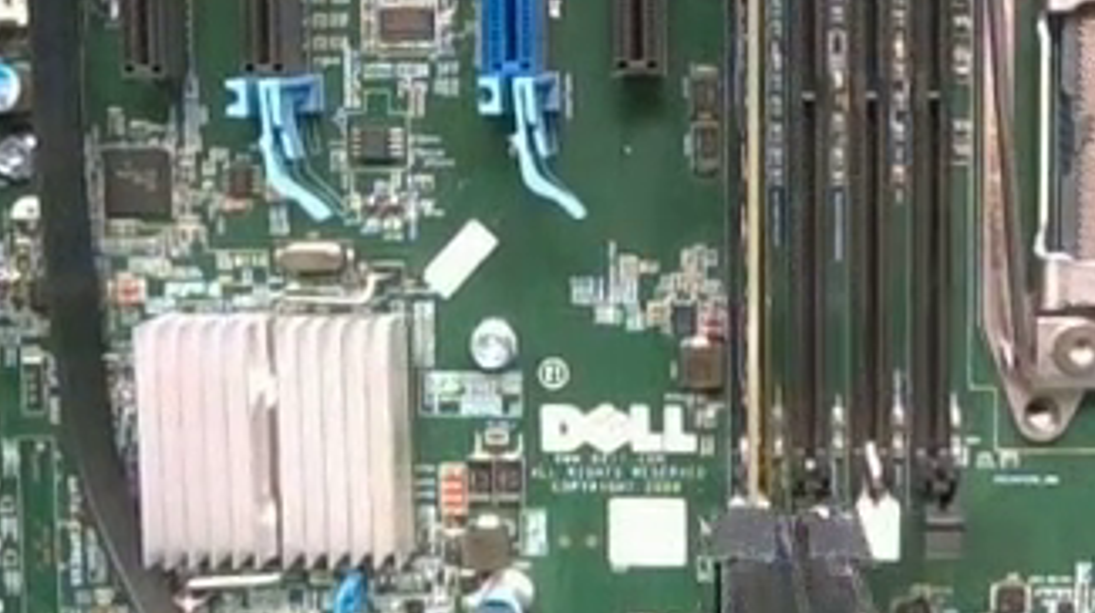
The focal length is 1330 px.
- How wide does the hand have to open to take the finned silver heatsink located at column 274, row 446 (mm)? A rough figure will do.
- 45 millimeters.
